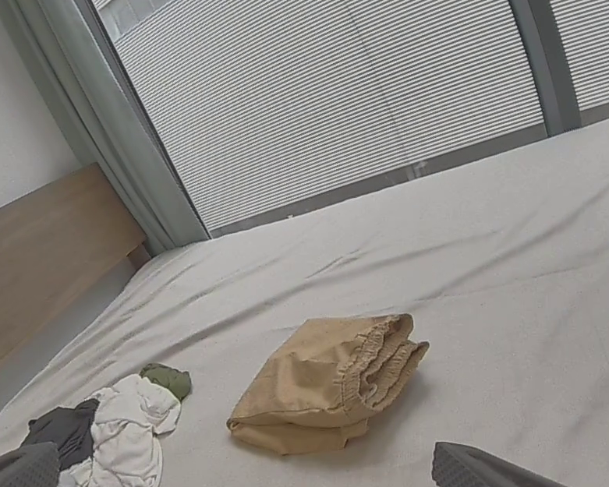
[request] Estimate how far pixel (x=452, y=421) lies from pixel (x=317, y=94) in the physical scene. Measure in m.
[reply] 1.163 meters.
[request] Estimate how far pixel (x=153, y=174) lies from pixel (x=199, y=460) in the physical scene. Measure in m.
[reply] 1.170 meters.
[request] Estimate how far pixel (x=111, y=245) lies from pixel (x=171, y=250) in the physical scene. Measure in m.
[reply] 0.254 meters.
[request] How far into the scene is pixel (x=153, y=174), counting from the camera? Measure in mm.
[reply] 1458 millimeters.
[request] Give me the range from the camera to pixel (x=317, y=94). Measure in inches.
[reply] 53.3 inches.
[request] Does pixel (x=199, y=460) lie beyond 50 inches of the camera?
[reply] No.
